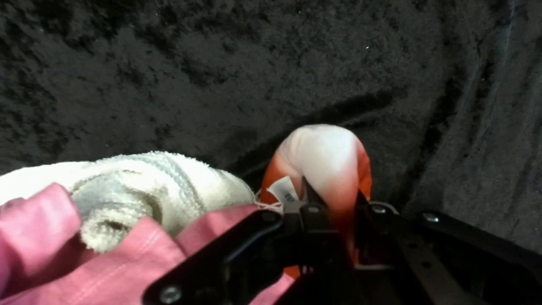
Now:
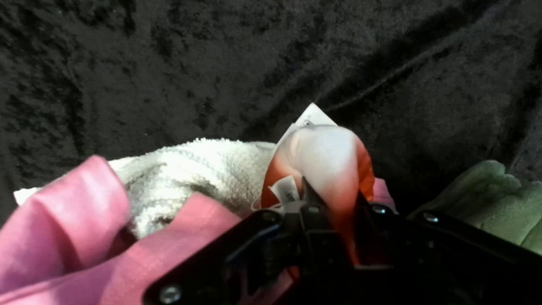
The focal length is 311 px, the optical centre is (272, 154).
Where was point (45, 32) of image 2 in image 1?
[26, 44]
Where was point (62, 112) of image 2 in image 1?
[30, 113]
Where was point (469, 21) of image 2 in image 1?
[382, 103]
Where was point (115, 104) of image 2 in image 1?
[83, 116]
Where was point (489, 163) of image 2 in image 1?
hidden
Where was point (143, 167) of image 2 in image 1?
[98, 173]
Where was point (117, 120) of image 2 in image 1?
[82, 129]
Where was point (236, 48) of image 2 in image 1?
[199, 89]
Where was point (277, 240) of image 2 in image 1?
on the gripper
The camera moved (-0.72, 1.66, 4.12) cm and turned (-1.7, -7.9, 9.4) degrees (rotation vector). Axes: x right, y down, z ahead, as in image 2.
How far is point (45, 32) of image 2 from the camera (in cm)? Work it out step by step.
In image 1: (26, 44)
Lens distortion: small
Corrected for the turn = (26, 44) rotated by (1.7, 7.9, -9.4) degrees = (74, 79)
Parallax in y = 79 - 32 = 47 px
Pixels from centre = 79 - 154 = -75 px
Depth = (focal length × move down - pixels from centre × move ahead) / parallax = (311 × 1.66 - (-75) × 4.12) / 47 = (516.26 - (-309)) / 47 = 825.26 / 47 = 17.6 cm
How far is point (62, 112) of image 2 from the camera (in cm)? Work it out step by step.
In image 1: (30, 113)
Lens distortion: small
Corrected for the turn = (30, 113) rotated by (1.7, 7.9, -9.4) degrees = (88, 141)
Parallax in y = 141 - 112 = 29 px
Pixels from centre = 141 - 154 = -13 px
Depth = (focal length × move down - pixels from centre × move ahead) / parallax = (311 × 1.66 - (-13) × 4.12) / 29 = (516.26 - (-53.56)) / 29 = 569.82 / 29 = 19.6 cm
